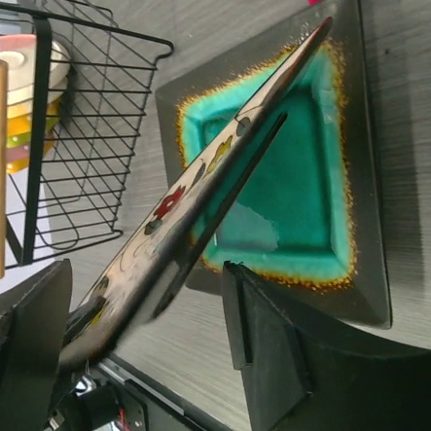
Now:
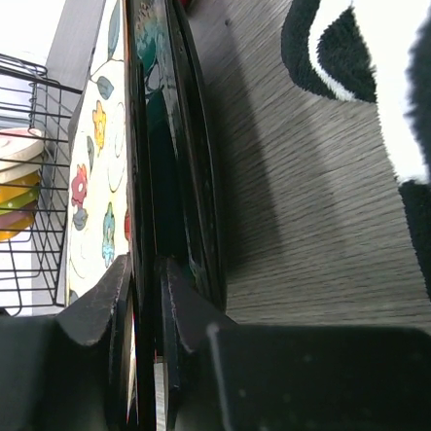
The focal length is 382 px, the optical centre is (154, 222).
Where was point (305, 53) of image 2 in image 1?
out of view
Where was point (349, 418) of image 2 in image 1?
on the gripper
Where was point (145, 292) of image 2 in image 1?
moved
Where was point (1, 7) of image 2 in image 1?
out of view
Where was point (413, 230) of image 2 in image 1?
out of view
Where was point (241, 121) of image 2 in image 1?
[390, 144]
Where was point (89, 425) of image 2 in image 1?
on the gripper
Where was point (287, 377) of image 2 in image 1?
on the gripper
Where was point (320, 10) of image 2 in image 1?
out of view
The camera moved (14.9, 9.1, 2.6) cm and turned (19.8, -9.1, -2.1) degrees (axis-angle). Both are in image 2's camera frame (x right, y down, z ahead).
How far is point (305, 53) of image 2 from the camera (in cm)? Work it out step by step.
Match in image 1: out of view, so can't triangulate
Estimated depth ≈ 13.1 cm
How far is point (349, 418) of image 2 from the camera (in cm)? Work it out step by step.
Match in image 1: it moves with the camera, so can't triangulate
Estimated depth ≈ 2.9 cm
